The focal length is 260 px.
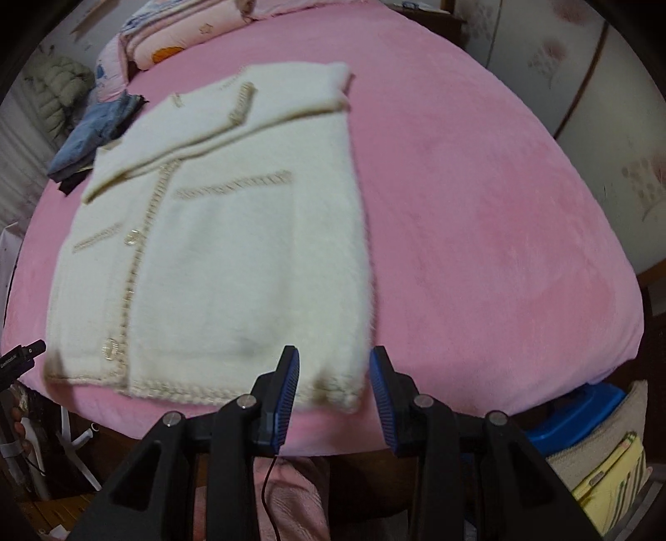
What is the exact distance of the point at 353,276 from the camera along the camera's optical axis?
18.4 cm

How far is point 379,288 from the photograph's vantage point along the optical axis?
0.191 m

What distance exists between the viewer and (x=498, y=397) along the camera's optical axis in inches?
5.96

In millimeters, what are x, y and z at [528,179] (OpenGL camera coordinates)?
(235, 129, -219)

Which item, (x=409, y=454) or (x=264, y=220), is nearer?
(x=409, y=454)

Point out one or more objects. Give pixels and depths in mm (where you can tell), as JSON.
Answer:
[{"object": "pink bed", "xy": [479, 207], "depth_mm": 210}, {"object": "bag", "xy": [603, 477]}, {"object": "cream cardigan", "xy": [233, 249], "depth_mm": 204}]

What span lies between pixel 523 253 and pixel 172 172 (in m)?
0.425

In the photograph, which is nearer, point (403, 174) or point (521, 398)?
point (521, 398)

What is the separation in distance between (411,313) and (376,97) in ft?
1.019

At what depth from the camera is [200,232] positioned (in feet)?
0.701

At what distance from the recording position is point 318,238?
0.202 m

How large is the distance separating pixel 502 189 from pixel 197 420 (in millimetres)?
309

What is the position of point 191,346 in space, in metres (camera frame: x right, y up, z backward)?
(-0.110, -0.046, -0.172)

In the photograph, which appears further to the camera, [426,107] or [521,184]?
[426,107]

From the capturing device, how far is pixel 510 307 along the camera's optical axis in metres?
0.173

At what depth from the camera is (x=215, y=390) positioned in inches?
6.25

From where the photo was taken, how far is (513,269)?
18.4cm

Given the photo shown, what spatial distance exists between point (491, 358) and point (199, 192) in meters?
0.322
